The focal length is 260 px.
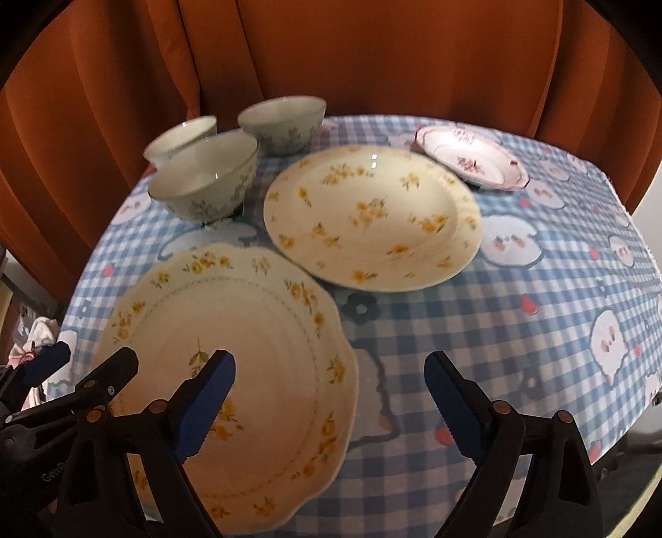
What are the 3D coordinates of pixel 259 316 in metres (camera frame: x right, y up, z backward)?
(-0.049, -0.023, -0.176)

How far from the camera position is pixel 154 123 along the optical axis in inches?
14.96

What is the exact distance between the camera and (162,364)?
0.158m

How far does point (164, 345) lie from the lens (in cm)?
16.6

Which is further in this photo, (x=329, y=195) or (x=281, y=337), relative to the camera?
(x=329, y=195)

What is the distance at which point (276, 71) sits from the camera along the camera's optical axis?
324 millimetres

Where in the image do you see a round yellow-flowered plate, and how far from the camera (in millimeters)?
[372, 219], 242 millimeters

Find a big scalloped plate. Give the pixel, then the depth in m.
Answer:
[232, 331], 0.174 m

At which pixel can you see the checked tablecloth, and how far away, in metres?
[497,331], 0.178 metres

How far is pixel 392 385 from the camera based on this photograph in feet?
0.538

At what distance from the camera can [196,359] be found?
0.163m

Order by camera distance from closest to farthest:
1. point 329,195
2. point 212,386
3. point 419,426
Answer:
point 212,386 < point 419,426 < point 329,195

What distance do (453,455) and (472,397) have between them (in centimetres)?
10.5

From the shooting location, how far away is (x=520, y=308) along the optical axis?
187 mm

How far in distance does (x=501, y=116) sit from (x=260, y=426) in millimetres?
655

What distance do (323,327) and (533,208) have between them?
1.125 ft

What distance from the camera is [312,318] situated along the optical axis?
0.156 meters

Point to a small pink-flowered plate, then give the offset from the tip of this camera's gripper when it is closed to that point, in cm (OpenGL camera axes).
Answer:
(472, 157), offset (22.3, 23.4, -18.7)

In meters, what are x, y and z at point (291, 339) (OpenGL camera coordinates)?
(-0.025, -0.036, -0.163)

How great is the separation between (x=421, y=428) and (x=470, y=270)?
5.79 inches

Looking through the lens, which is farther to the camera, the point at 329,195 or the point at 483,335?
the point at 329,195
